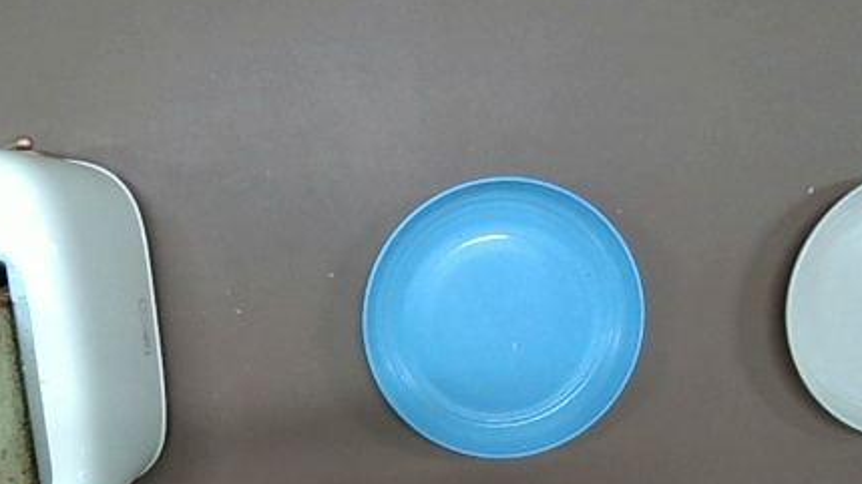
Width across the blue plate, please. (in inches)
I'd estimate 7.8 in.

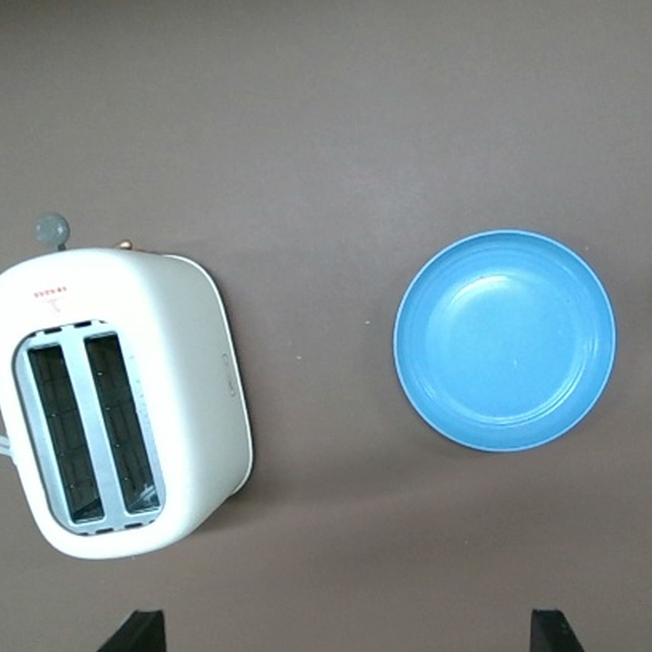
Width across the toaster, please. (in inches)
I'd estimate 7.4 in.

